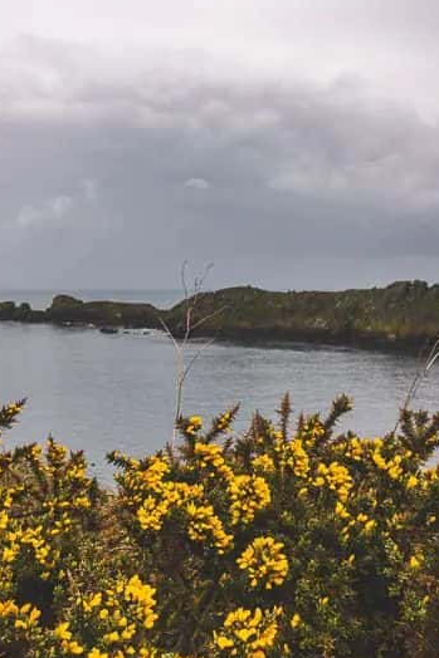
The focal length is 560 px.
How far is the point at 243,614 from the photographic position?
2319 mm

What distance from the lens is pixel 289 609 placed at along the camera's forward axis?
2.70 metres

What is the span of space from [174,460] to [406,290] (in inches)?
1772

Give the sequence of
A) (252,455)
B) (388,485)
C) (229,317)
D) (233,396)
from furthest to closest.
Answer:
(229,317), (233,396), (252,455), (388,485)

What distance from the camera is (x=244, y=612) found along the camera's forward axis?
7.70ft

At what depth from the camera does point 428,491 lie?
3.22 metres

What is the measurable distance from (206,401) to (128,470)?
18.1 meters

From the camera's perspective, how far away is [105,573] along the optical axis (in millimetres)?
2743

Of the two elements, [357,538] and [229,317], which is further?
[229,317]

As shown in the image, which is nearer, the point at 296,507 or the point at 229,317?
the point at 296,507

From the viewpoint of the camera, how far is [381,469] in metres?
3.73

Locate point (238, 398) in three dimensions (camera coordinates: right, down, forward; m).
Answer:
(0.73, 2.78, 22.09)

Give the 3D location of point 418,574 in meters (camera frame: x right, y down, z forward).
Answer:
(0.95, 1.18, 2.70)

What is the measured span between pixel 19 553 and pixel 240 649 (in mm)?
1196

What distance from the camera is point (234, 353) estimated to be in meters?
39.2

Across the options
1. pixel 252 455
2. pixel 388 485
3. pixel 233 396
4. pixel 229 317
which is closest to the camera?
pixel 388 485

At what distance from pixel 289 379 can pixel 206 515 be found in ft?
81.2

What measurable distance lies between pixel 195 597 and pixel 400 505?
4.65 ft

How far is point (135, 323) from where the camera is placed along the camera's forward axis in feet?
192

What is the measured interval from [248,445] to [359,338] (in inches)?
1615

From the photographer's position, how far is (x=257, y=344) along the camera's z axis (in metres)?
45.6

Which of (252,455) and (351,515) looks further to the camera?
(252,455)

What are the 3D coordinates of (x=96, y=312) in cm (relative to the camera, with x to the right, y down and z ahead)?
(-1379, -184, 6186)
